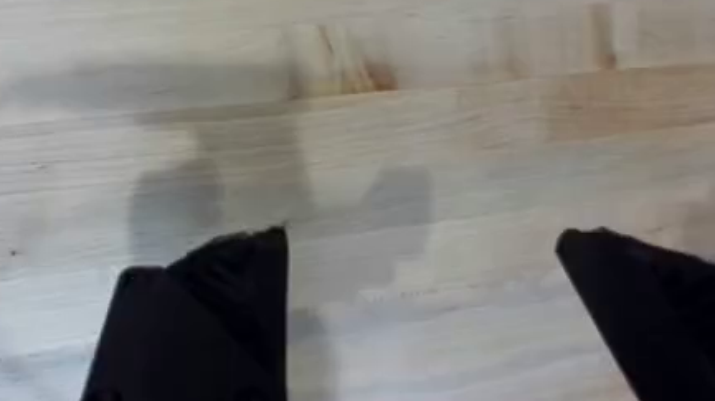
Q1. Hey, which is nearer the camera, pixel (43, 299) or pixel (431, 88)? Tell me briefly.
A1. Pixel (43, 299) is closer to the camera.

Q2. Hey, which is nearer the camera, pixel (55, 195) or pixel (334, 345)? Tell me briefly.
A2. Pixel (55, 195) is closer to the camera.

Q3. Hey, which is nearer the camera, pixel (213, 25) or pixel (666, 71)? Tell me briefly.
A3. Pixel (213, 25) is closer to the camera.

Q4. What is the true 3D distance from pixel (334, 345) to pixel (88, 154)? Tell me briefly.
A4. roughly 20.2 cm

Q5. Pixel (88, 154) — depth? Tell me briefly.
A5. Somewhere near 34.6 cm.

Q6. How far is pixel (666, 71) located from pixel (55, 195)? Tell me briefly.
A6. Close to 42.8 cm.

